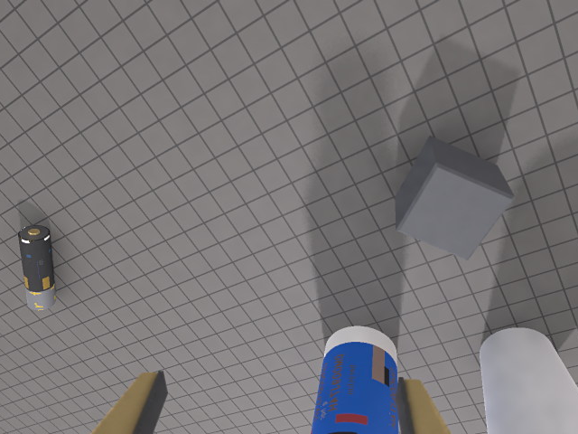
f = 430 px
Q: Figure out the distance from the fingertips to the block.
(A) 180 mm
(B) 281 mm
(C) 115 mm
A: C
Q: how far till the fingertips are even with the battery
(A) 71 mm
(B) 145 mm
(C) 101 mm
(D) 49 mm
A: B
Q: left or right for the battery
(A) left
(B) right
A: A
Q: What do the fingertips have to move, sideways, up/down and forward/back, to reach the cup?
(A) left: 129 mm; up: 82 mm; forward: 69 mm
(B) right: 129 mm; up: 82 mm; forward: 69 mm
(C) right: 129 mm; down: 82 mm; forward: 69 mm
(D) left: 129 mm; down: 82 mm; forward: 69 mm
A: C
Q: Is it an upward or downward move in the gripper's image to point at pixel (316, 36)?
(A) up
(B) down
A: A
